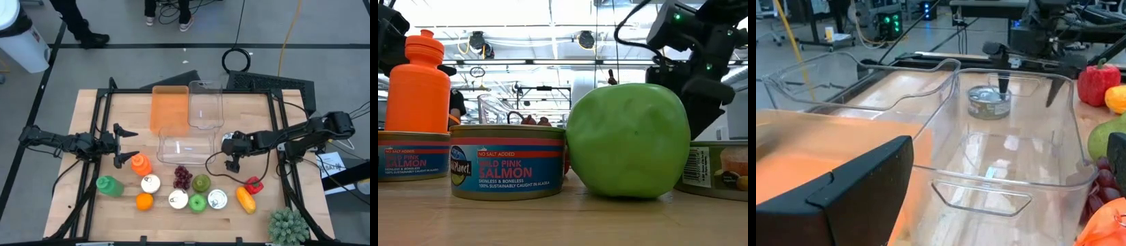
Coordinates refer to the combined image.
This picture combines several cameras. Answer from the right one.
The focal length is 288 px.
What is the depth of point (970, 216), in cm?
30.0
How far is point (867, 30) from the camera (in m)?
4.217
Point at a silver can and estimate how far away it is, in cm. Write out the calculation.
Location: (989, 102)
Opposite edges: (989, 85), (989, 119)
Apparent span = 119 - 85 = 34 px
Real span ≈ 6.0 cm
Distance from the camera = focal length * real span / apparent span = 288 * 6.0 / 34 = 50.8 cm
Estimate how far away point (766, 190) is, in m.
0.330
